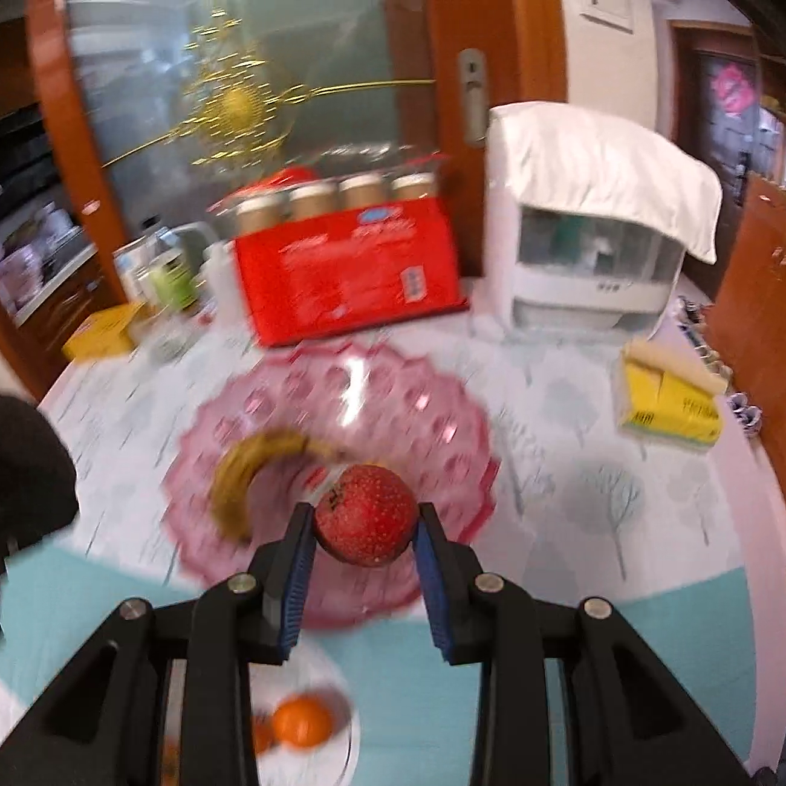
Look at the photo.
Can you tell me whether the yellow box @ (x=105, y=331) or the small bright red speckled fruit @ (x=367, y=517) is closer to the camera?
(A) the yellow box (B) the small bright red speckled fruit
B

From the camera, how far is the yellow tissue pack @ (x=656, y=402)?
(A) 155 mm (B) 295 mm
B

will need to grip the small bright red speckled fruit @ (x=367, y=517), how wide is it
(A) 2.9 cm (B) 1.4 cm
A

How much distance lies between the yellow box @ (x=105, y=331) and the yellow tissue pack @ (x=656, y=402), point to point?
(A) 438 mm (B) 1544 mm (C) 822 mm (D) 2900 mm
C

